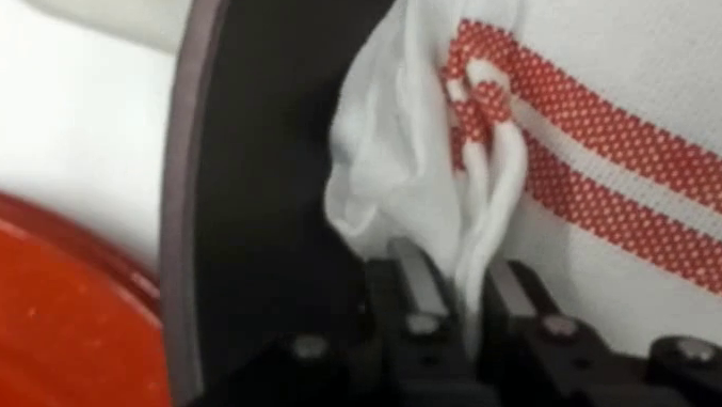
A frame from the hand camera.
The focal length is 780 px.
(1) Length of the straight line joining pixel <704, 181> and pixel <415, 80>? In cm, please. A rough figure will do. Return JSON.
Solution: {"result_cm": 6}
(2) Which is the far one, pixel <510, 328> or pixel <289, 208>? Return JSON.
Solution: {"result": "pixel <289, 208>"}
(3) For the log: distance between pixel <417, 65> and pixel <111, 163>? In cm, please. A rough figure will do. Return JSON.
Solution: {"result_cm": 10}
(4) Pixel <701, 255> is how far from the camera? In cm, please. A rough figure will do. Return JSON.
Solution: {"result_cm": 17}
